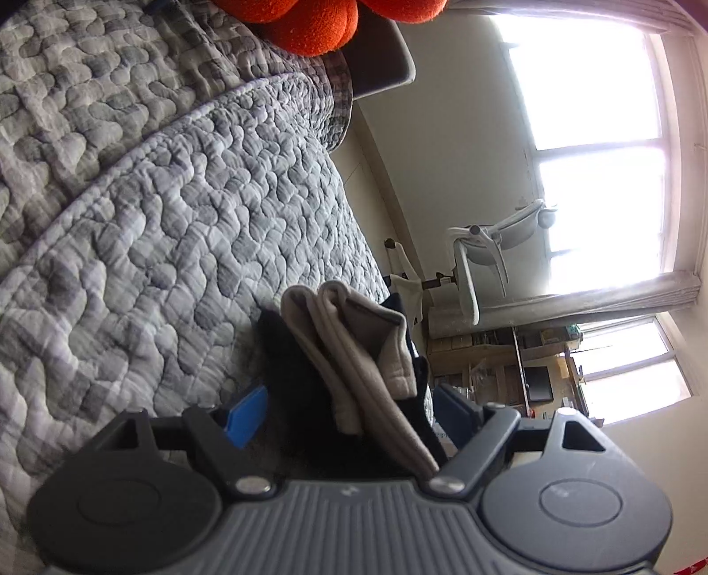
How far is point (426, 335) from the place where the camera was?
253.6 centimetres

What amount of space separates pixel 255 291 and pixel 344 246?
6.53 inches

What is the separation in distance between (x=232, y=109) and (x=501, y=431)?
24.5 centimetres

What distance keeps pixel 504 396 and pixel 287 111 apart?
2451 mm

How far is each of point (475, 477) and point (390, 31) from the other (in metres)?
0.605

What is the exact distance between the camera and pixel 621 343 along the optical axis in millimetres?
2255

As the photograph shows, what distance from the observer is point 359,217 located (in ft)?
5.510

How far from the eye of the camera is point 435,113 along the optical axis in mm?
1701

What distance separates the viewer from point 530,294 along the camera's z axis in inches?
91.97

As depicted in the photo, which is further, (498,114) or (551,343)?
(551,343)

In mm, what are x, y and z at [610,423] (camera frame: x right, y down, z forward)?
(2085, 894, 1913)

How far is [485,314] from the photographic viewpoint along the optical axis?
232.1 cm

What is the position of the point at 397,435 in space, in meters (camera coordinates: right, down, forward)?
(0.022, 0.056, 0.141)

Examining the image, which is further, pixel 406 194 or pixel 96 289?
pixel 406 194

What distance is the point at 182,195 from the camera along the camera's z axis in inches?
6.19

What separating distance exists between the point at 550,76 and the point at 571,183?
76.8cm

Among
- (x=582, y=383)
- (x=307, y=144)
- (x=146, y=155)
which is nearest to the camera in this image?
(x=146, y=155)

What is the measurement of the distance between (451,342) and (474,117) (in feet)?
5.403

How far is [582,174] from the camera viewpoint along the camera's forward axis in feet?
5.675

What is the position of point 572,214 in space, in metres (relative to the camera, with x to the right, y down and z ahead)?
(1.625, -0.710, 1.934)

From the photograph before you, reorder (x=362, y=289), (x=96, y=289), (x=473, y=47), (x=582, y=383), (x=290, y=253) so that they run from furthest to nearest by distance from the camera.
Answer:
(x=582, y=383), (x=473, y=47), (x=362, y=289), (x=290, y=253), (x=96, y=289)

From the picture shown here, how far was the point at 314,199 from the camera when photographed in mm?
277

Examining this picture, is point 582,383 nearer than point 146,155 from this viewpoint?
No
